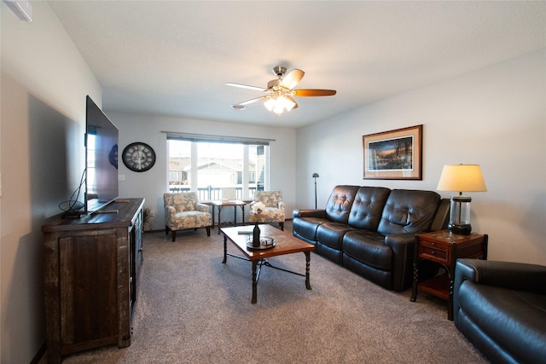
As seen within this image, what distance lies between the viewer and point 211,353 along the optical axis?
1614 millimetres

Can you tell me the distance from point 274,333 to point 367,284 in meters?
1.33

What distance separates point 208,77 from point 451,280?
3204mm

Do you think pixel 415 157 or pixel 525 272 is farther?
pixel 415 157

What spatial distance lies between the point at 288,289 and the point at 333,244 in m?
0.95

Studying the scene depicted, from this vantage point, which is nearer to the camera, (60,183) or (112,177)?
(60,183)

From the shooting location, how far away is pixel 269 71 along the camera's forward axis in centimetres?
268

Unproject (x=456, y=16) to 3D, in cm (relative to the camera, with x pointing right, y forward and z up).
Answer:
(136, 177, 123)

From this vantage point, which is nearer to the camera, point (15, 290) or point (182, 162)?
point (15, 290)

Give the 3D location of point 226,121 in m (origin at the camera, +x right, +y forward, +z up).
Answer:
(-1.04, 5.35, 1.36)

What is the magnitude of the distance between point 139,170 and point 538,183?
18.8 feet

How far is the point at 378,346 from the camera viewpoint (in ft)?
5.52

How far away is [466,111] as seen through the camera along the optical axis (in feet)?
9.15

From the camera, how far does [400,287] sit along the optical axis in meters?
2.42

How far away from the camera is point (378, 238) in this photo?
2902 mm

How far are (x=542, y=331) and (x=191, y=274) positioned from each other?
2.91 meters

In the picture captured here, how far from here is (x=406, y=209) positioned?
2979 mm

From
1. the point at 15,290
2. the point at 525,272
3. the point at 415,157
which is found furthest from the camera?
the point at 415,157

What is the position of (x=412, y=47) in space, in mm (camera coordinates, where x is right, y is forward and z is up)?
(1285, 2201, 1242)

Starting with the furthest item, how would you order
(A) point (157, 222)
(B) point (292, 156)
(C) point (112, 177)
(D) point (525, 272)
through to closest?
(B) point (292, 156), (A) point (157, 222), (C) point (112, 177), (D) point (525, 272)

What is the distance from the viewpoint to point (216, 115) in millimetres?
4801

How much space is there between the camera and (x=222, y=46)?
2.19m

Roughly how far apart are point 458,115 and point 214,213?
183 inches
